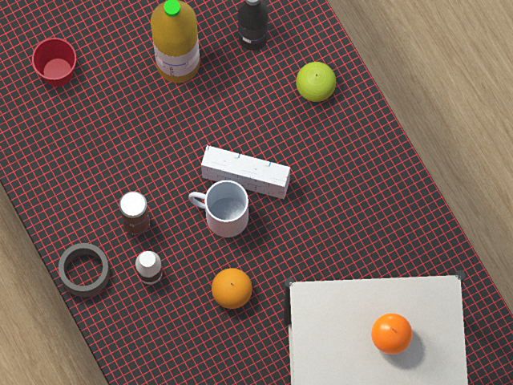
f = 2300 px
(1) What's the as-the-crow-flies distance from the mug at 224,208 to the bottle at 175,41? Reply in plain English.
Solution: 0.36 m
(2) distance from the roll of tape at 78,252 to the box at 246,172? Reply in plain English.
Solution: Around 0.36 m, point to point.
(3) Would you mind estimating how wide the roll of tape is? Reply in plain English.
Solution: I'd put it at 0.09 m.
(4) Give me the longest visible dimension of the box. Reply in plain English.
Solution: It's 0.17 m long.
